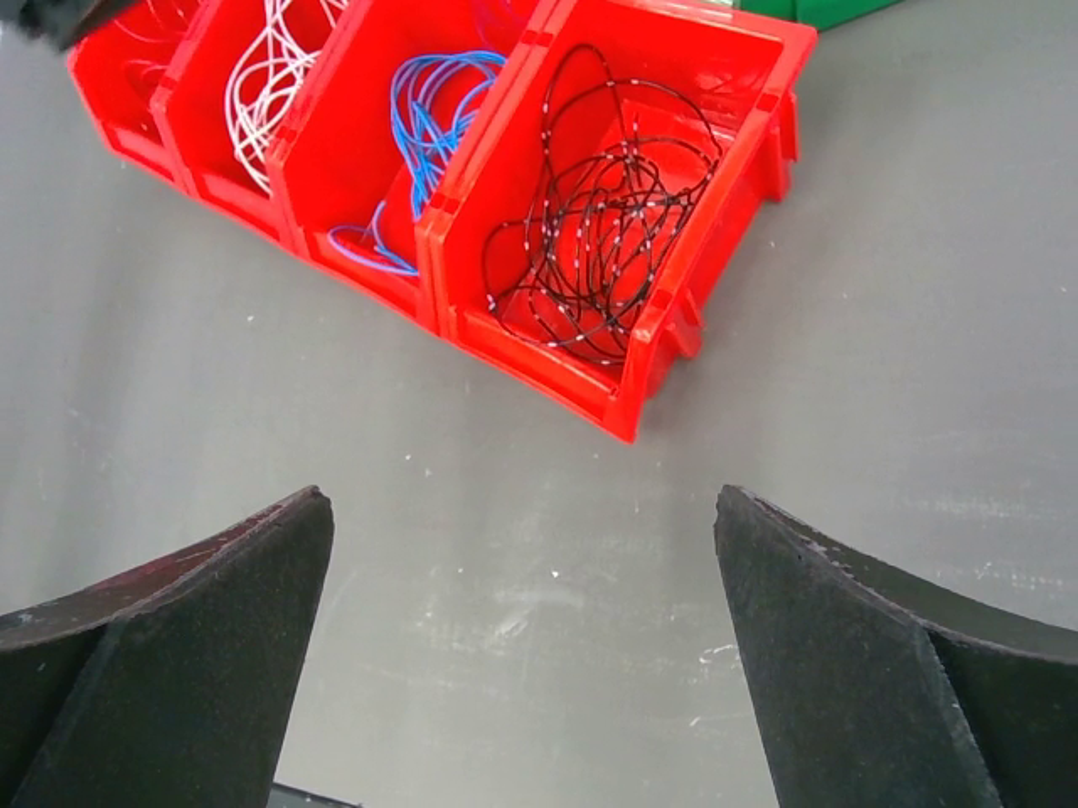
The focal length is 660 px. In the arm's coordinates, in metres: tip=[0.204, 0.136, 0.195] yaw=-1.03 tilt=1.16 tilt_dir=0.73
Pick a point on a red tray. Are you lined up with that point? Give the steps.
Red tray: at (735, 63)
Spot straight below the gripper: (683, 541)
Offset right in the picture ≈ 0.047 m
Offset up in the picture ≈ 0.203 m
Picture right, in the arm's axes = (cos(yaw), sin(yaw)) = (cos(-1.03), sin(-1.03)) = (0.515, -0.857)
Picture up, in the arm's axes = (-sin(yaw), cos(yaw)) = (0.857, 0.515)
Move = offset right · picture right + offset up · picture up = 0.047 · (0.515, -0.857) + 0.203 · (0.857, 0.515) = (0.198, 0.064) m
New position = tip + move = (0.204, 0.136) + (0.198, 0.064) = (0.402, 0.200) m
Length of the move = √(0.198² + 0.064²) = 0.208 m
Lined up (within 0.02 m)? 0.208 ≥ 0.02, so no
